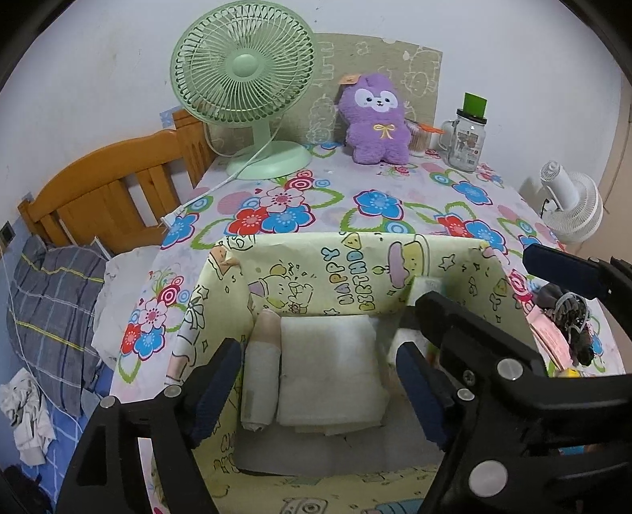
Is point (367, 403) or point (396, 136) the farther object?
point (396, 136)

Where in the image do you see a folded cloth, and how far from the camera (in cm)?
[331,374], 15.5 cm

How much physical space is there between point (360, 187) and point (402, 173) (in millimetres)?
114

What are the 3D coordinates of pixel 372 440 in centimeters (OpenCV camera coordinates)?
(4.1, 12.9, 13.6)

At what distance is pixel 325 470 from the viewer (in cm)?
12.2

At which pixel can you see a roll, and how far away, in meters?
(260,378), 0.150 meters

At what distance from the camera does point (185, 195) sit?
0.61 metres

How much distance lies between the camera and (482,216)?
1.124ft

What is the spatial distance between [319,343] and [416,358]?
0.10 m

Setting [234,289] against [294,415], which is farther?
[234,289]

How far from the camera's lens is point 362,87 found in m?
0.42

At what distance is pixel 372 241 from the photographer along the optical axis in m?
0.15

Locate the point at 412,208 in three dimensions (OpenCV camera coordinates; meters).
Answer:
(0.144, -0.075, 0.349)

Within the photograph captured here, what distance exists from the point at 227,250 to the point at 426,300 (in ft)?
0.41

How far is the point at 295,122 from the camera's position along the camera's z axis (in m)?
0.52

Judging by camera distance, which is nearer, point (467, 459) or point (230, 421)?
point (467, 459)

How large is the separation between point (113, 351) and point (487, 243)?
49.8cm

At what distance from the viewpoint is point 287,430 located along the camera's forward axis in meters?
0.14

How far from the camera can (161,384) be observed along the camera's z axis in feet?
0.56

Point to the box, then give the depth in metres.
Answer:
(355, 273), 0.168 metres
